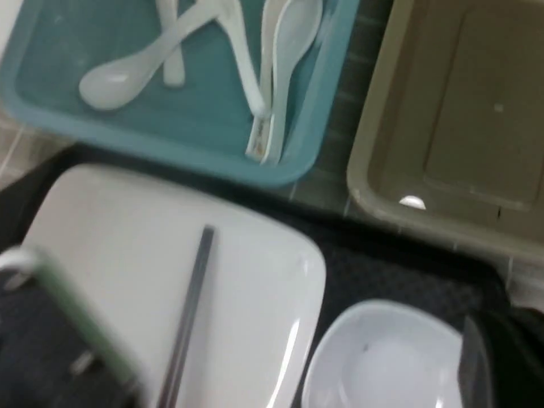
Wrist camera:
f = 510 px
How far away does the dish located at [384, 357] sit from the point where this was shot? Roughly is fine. about 41 cm
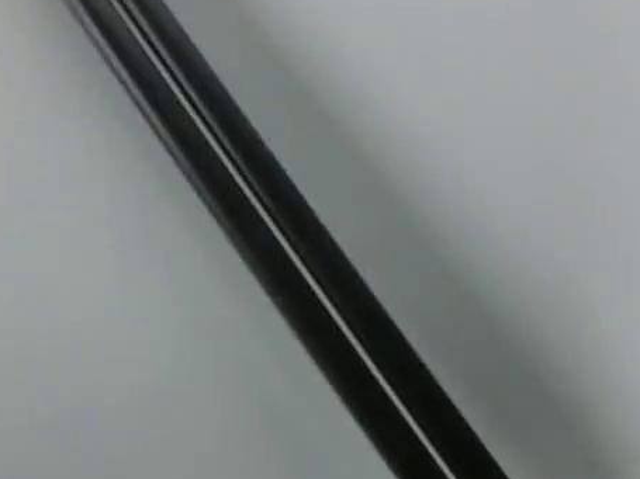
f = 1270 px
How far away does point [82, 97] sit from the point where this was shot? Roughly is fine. about 18 cm
